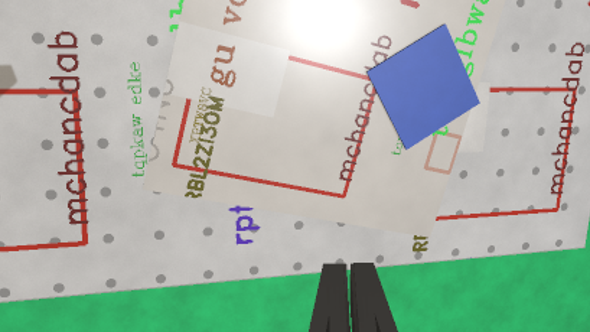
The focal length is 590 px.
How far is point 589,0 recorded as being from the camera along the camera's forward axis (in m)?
0.45

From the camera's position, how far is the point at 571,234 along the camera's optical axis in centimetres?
50.8

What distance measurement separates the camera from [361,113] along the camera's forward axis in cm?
43.2

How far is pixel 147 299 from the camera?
118.4 cm

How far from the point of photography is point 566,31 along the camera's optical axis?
17.82 inches

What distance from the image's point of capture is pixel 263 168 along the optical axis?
42.6 centimetres

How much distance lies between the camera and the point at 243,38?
1.304 ft

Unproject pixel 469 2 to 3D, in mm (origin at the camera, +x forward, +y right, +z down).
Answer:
(427, 129, -121)

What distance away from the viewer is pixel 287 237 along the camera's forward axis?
0.45m

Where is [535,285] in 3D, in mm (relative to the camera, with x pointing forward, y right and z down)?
(1406, 582, 288)

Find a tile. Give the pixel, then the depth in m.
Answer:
(423, 87), 0.435 m

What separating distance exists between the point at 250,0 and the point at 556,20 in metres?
0.24

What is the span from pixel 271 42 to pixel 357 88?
7.1cm
